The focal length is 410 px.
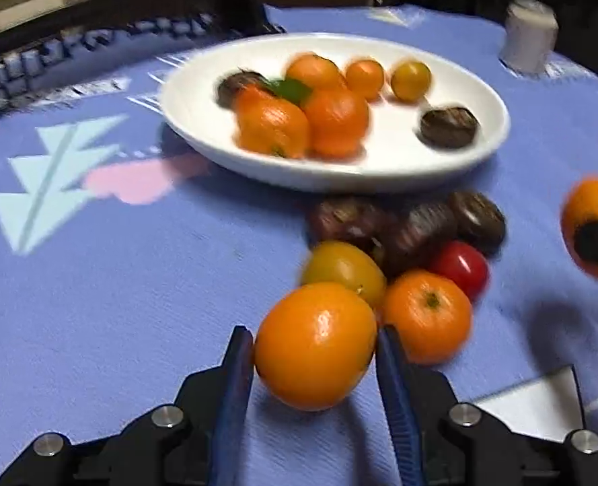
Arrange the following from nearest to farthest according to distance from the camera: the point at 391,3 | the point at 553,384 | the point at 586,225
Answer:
the point at 586,225, the point at 553,384, the point at 391,3

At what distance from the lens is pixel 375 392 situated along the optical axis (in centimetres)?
15.4

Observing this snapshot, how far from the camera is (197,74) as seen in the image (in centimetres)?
31.2

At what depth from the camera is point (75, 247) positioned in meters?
0.208

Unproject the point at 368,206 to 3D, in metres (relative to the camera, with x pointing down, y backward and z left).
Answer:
(-0.018, -0.203, -0.035)

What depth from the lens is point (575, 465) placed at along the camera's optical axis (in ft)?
0.182

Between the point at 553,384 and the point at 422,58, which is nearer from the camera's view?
the point at 553,384

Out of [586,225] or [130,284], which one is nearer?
[586,225]

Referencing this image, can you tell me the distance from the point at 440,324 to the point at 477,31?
0.592m

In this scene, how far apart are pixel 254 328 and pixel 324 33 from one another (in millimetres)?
441

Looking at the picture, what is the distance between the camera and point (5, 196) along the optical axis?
23.7 cm

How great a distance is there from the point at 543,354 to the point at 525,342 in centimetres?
1.1

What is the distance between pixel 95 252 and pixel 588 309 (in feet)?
0.877

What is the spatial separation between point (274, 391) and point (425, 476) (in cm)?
5.9

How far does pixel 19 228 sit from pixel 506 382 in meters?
0.279

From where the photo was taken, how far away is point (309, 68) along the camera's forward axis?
28.4 cm

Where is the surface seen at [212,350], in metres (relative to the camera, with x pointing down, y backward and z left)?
(0.045, -0.167, 0.037)

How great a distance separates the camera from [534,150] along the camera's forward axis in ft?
0.958

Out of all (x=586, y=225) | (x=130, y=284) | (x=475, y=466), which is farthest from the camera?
(x=130, y=284)

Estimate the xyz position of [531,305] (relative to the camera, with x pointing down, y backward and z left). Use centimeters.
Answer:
(3.2, -18.3, -11.6)

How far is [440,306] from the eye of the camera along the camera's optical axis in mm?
151

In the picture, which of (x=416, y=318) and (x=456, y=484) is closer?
(x=456, y=484)

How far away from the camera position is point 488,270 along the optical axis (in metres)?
0.177
